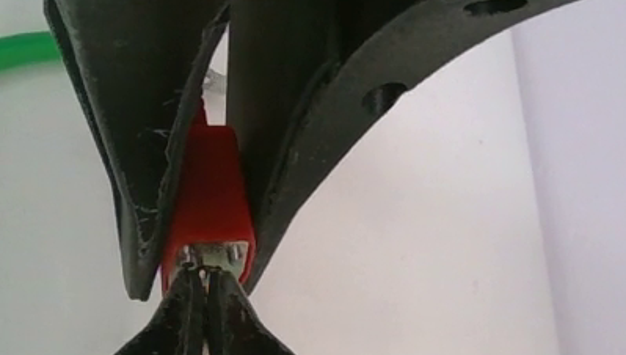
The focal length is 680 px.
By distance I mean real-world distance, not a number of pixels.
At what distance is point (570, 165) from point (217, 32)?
2.208 feet

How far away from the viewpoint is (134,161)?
4.75 inches

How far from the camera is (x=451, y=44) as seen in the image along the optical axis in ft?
0.349

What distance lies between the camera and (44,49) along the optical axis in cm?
25.0

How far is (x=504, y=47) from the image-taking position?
754mm

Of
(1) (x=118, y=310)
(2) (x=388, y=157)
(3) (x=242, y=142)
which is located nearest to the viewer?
(3) (x=242, y=142)

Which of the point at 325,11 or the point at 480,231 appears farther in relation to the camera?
the point at 480,231

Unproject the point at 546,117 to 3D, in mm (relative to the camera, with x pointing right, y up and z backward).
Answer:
(236, 61, -742)

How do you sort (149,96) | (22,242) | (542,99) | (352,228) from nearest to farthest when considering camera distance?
(149,96)
(22,242)
(352,228)
(542,99)

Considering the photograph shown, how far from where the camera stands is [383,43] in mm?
102

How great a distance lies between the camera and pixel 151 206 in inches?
5.20

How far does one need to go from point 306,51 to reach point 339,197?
298 mm

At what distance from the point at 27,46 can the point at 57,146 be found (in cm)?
4.0

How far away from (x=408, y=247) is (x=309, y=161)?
34.9cm

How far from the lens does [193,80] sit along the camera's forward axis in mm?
106

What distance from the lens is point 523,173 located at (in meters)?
0.706

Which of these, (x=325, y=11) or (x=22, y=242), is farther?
(x=22, y=242)

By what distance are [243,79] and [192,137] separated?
1.8 cm

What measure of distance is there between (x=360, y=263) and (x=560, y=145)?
0.387 metres

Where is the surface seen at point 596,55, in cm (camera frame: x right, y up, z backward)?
(27.8, 12.1, -72.9)

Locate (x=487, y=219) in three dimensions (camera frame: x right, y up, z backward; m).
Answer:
(0.144, -0.036, -0.601)

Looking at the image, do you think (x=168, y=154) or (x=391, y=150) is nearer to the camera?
(x=168, y=154)

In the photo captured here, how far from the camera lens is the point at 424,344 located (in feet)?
1.504
